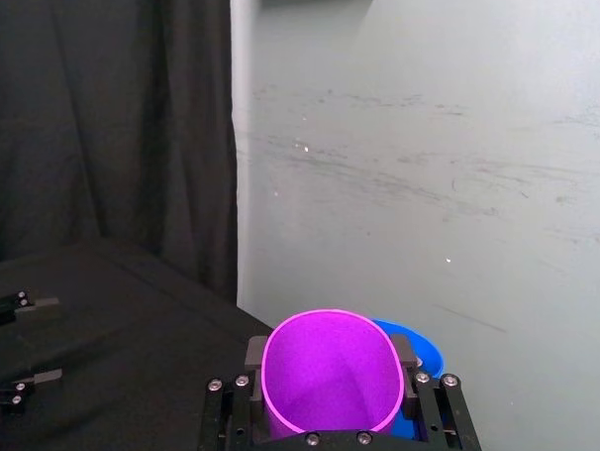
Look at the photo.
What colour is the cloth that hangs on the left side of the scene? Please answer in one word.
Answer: Black
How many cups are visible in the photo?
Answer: Two cups are visible in the photo.
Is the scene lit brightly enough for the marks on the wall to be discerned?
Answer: Yes, the lighting is sufficient for the dark scuff marks on the wall to be clearly discerned.
How distant is point column 507, row 330 from the purple cup located at column 330, row 374?
Answer: Approximately 556 millimetres.
What distance separates the purple cup located at column 330, row 374 from the camera?
Answer: Approximately 168 millimetres.
